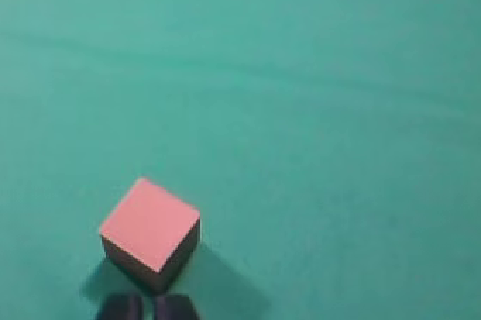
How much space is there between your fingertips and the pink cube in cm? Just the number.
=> 15.8
